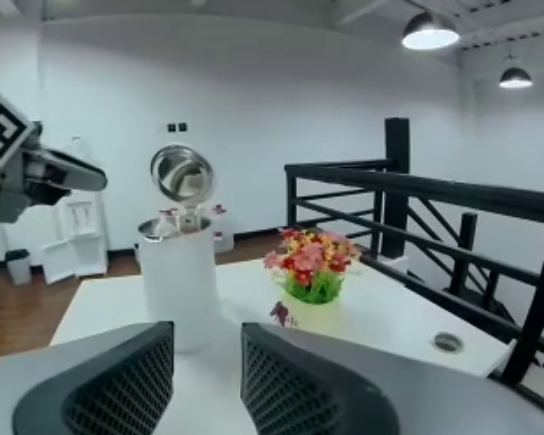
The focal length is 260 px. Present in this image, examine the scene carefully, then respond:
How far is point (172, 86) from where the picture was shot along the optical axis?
8.148ft

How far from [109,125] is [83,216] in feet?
3.294

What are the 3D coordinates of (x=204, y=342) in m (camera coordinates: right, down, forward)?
(-0.115, 0.233, 0.454)

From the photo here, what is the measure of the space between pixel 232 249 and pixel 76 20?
10.204ft

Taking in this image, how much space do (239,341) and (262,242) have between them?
2.786 metres

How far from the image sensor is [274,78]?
2.985 metres

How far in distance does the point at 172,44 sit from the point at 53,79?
52.99 inches

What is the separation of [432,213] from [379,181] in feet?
6.422

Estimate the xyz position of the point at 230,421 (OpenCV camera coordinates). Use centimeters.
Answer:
(-4.2, 28.1, 31.6)

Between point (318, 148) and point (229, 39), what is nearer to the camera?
point (229, 39)

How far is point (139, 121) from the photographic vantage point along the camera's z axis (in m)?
2.409

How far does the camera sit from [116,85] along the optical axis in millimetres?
2207

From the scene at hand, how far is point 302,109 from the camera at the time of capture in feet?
10.643

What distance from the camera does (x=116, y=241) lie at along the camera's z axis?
258.6 cm

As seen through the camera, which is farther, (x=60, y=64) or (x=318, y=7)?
(x=318, y=7)

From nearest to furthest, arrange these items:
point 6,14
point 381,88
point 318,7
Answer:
point 6,14
point 318,7
point 381,88

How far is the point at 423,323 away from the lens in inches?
20.69

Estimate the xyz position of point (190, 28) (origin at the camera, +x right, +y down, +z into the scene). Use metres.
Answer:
(-0.803, -2.088, 2.404)

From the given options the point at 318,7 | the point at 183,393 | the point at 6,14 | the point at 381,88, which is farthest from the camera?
the point at 381,88

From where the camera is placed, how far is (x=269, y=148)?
315.3 cm

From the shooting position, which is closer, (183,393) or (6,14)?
(183,393)

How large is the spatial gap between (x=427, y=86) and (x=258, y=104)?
3.370 metres

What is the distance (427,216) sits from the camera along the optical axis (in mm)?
3878
